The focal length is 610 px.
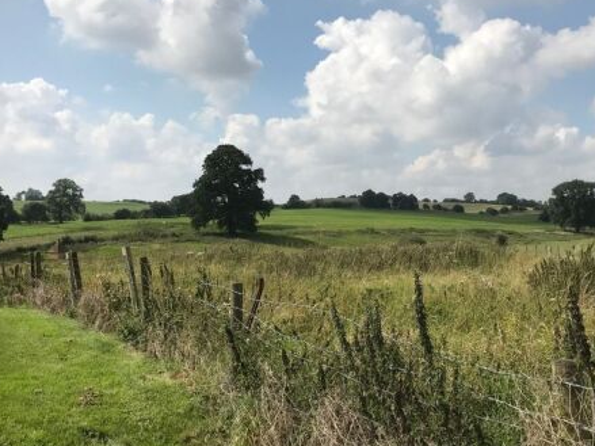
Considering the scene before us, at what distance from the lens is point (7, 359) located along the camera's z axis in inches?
428

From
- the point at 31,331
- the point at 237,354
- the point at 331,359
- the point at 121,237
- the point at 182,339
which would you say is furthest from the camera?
the point at 121,237

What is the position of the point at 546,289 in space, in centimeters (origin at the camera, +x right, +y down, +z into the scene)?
(518, 138, 1241)

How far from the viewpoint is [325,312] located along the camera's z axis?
31.4ft

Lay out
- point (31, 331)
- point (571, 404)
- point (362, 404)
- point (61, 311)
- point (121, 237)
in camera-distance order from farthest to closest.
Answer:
point (121, 237) → point (61, 311) → point (31, 331) → point (362, 404) → point (571, 404)

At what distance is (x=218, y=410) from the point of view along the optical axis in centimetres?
786

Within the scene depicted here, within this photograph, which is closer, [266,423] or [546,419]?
[546,419]

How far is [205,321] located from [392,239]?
66.4 metres

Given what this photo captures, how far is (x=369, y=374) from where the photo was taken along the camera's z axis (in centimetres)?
568

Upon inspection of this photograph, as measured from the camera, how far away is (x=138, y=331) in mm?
12410

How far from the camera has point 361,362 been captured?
590 cm

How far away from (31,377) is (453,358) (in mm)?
6959

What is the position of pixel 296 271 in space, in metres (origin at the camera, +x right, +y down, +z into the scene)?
(-0.04, 1.58, 19.72)

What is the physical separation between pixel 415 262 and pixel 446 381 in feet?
51.1

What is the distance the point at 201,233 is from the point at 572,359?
248 ft

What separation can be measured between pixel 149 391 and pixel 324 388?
357 centimetres

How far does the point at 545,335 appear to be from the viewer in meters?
8.57

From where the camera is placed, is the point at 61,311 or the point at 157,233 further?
the point at 157,233

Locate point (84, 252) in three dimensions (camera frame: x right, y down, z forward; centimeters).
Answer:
(-2090, 296, 6099)

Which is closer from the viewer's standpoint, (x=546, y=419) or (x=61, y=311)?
(x=546, y=419)

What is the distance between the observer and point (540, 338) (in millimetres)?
8560

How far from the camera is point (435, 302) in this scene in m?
12.4
